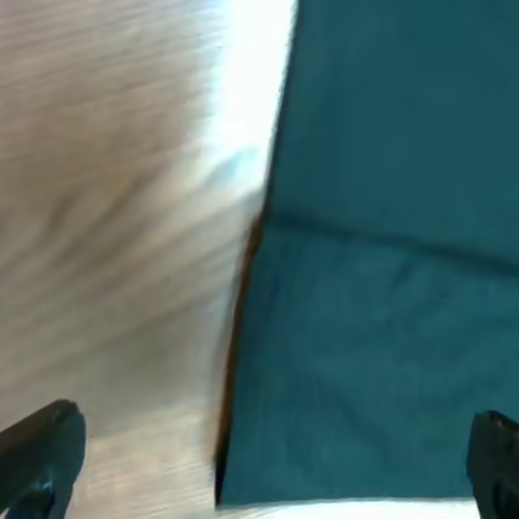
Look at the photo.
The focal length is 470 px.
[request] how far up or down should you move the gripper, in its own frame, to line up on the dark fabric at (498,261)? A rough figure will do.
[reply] down by 4 cm
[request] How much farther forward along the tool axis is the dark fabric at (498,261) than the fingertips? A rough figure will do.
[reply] 15 cm
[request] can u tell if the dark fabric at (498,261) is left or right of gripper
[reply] right
